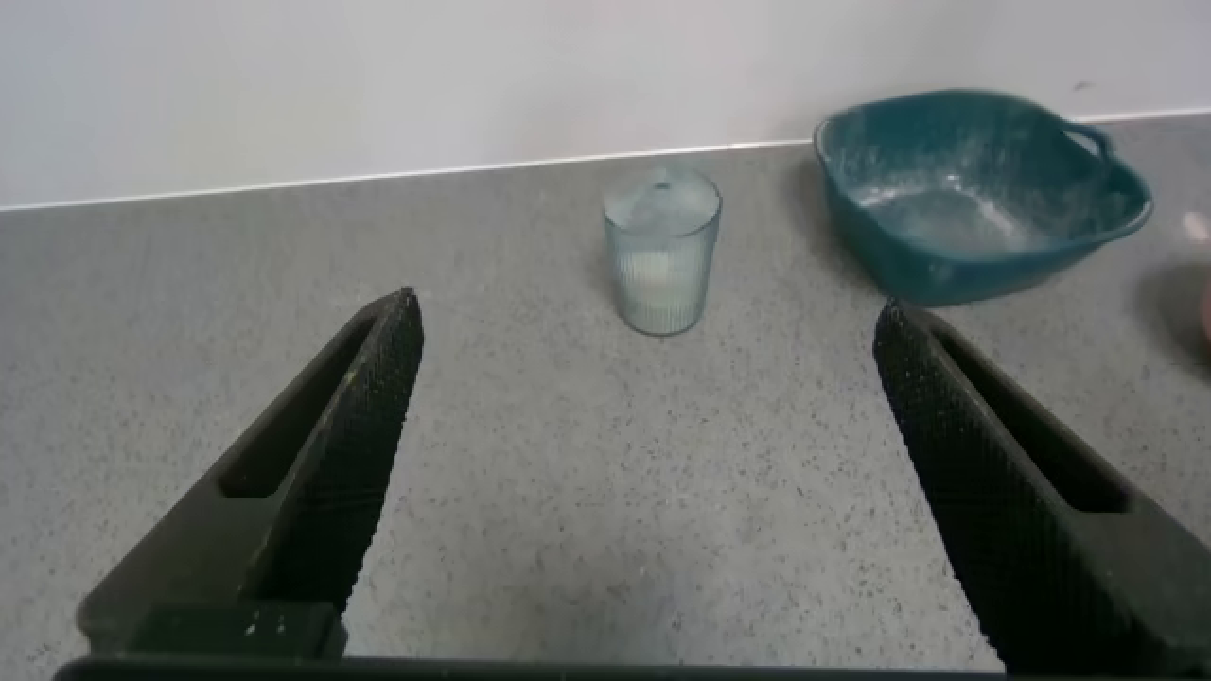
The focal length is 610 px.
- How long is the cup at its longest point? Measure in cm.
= 12.8
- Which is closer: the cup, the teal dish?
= cup
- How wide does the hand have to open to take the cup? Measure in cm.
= 7.3
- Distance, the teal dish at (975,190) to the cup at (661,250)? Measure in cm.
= 34.6
